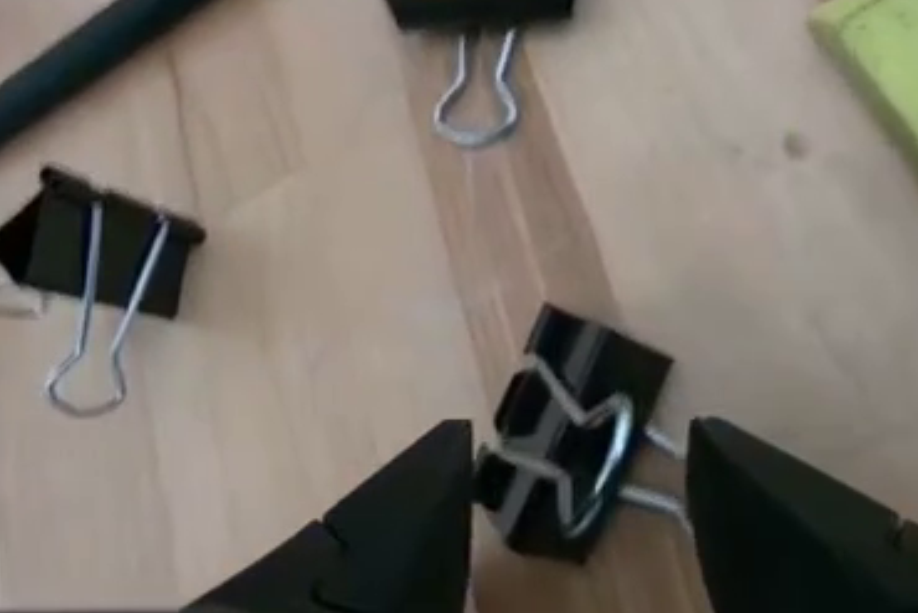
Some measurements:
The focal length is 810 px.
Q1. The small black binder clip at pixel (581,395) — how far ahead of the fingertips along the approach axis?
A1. 0.006 meters

